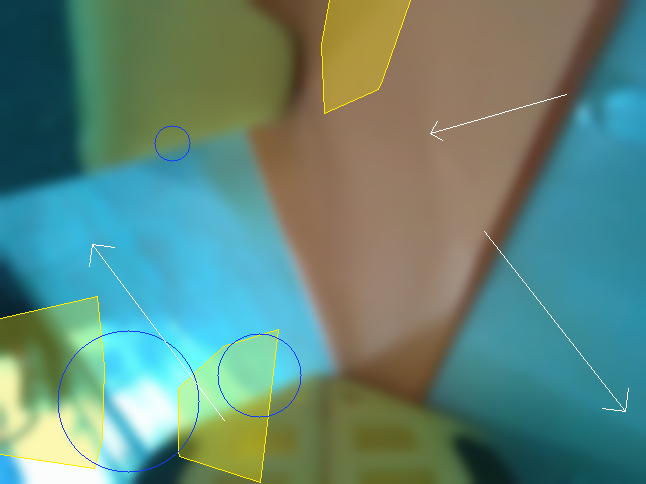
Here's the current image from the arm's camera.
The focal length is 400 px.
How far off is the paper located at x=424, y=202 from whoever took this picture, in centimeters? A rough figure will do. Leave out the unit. 7
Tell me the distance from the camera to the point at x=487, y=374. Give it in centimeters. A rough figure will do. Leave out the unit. 7
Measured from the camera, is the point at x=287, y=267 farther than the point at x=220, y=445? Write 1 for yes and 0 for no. 1
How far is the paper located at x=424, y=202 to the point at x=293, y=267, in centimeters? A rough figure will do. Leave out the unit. 4
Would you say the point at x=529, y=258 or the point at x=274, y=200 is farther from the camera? point at x=274, y=200
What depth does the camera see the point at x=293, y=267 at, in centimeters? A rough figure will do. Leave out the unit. 9
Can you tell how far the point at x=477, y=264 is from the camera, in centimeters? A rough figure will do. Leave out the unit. 6
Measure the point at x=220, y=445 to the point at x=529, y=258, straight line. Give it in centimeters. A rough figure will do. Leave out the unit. 6
